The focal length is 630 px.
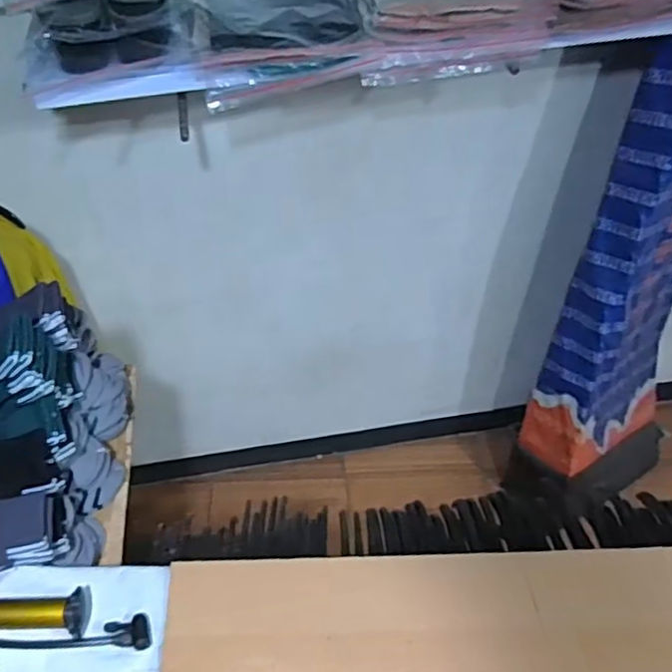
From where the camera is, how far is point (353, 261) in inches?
66.51

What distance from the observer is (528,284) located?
1740mm

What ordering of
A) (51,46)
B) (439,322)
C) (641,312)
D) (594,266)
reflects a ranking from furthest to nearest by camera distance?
(439,322) > (641,312) > (594,266) > (51,46)

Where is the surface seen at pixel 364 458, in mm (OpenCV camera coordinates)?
(68, 360, 1878)

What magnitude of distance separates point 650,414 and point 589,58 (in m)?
0.947

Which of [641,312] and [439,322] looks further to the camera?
[439,322]

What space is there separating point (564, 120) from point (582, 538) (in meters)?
0.976

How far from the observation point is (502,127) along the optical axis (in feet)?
5.023

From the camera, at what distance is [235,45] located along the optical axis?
1.000 m

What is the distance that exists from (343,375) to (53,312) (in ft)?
3.765

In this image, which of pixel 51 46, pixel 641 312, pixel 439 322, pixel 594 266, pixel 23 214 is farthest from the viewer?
pixel 439 322

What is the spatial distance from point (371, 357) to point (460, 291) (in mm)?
299

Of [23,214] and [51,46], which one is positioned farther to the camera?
[23,214]

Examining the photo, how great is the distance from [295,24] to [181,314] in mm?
823

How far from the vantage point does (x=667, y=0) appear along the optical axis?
113.9cm

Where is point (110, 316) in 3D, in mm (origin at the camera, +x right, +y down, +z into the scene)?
(-584, -49, 1544)

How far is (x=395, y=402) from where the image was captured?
1867mm

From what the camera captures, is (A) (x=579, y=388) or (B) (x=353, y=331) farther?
(B) (x=353, y=331)

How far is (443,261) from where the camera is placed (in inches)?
67.26

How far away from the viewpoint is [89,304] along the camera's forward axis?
4.928 ft

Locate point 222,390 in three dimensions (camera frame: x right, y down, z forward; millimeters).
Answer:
(-330, 154, 1745)

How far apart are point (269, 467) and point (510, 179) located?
3.277 ft

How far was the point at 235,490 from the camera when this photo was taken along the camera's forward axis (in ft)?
5.692
